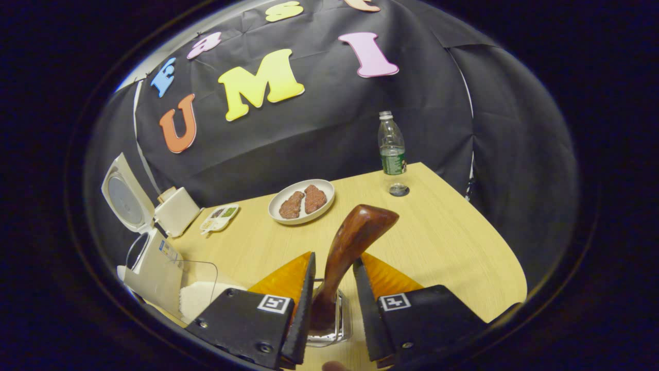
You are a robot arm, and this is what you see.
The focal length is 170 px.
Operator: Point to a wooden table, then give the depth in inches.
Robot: x=443, y=242, 8.8 inches
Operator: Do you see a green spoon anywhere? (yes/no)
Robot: no
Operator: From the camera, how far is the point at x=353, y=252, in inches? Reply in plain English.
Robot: The point at x=353, y=252 appears at a camera distance of 4.0 inches.
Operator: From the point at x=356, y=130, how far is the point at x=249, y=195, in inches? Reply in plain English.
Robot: The point at x=356, y=130 and the point at x=249, y=195 sit about 21.5 inches from each other.
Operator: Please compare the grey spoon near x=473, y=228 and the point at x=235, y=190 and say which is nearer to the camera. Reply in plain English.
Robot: I can't answer that: there isn't a grey spoon in the photo.
